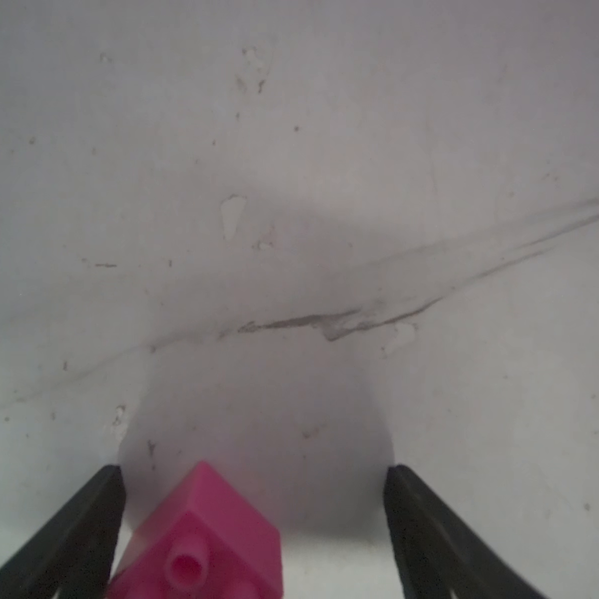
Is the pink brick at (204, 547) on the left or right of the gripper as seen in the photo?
Left.
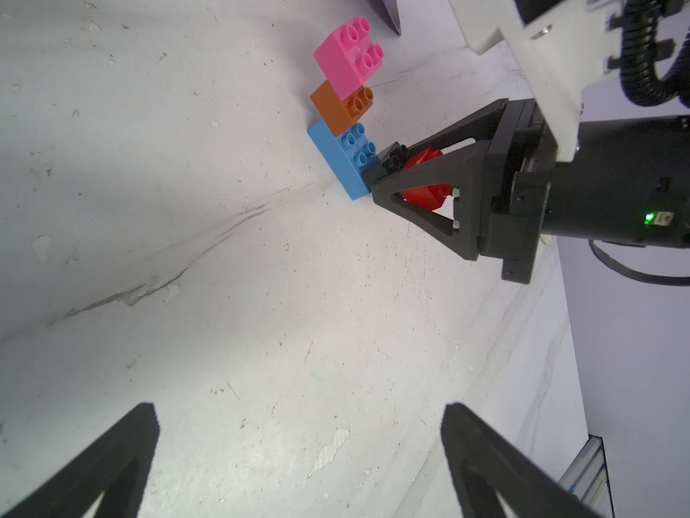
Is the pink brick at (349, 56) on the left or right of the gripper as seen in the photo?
Right.
